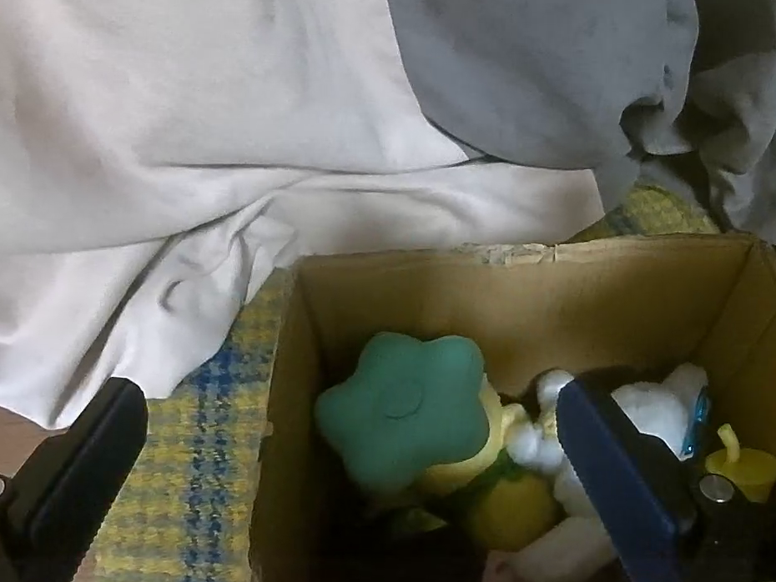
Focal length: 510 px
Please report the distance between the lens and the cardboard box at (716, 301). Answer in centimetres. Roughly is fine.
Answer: That's 22 centimetres.
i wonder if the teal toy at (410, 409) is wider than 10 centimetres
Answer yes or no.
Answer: No
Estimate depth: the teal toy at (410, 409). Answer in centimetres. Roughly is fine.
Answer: The teal toy at (410, 409) sits about 21 centimetres away.
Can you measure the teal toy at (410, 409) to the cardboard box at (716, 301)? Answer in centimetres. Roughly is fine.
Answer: Approximately 18 centimetres.
